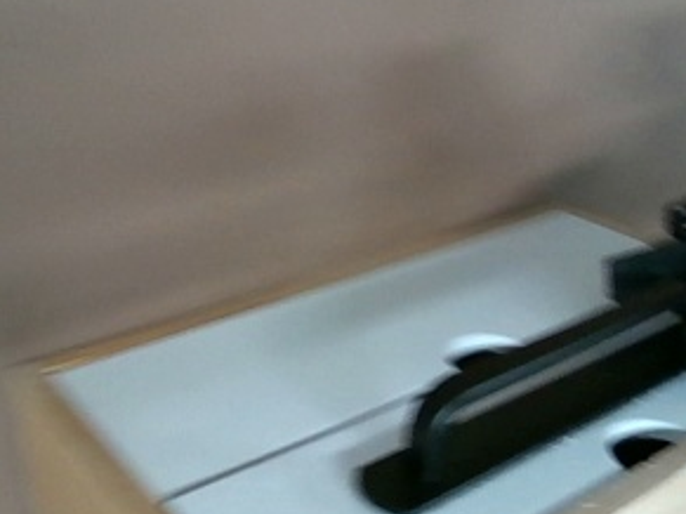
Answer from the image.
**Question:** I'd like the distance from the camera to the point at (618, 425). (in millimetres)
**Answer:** Approximately 349 mm.

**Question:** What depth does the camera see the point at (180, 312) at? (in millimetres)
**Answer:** Approximately 422 mm.

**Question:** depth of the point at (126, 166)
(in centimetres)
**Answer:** Approximately 38 cm.

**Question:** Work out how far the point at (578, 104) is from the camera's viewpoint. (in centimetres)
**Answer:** Approximately 56 cm.

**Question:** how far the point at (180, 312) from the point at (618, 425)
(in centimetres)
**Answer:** Approximately 20 cm.

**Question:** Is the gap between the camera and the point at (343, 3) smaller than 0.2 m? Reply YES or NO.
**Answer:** NO.

